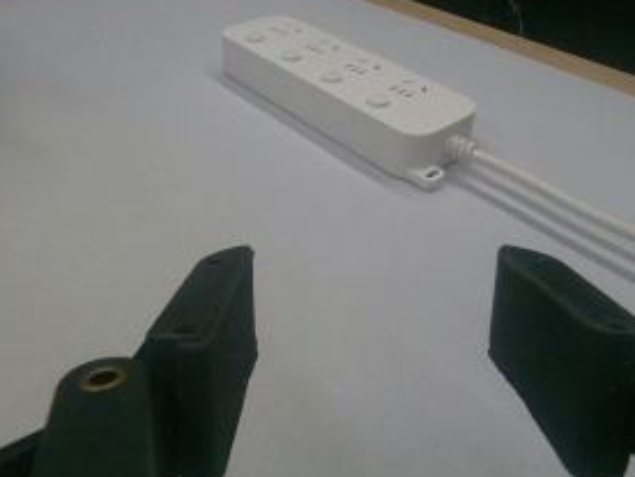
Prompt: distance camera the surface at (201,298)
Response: 8 centimetres.

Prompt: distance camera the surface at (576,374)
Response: 7 centimetres.

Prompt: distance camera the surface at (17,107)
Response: 35 centimetres.

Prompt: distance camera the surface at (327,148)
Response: 32 centimetres.

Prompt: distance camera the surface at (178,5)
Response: 52 centimetres.

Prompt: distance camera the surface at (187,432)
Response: 7 centimetres.

